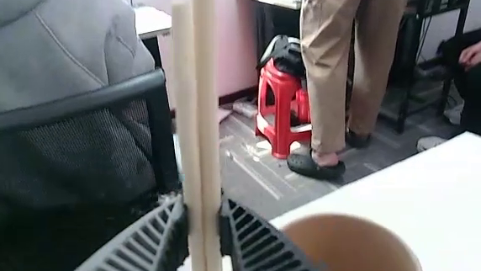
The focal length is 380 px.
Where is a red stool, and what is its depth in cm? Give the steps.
Position in the image: (291, 96)
Edges: (283, 72), (283, 158)
Span in pixels = 158 - 72 = 86 px
True span ~ 41.9 cm
Distance = focal length * true span / span in pixels = 380 * 41.9 / 86 = 185.1 cm
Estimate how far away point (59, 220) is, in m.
0.683
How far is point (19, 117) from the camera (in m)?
0.413
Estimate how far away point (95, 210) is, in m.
0.684
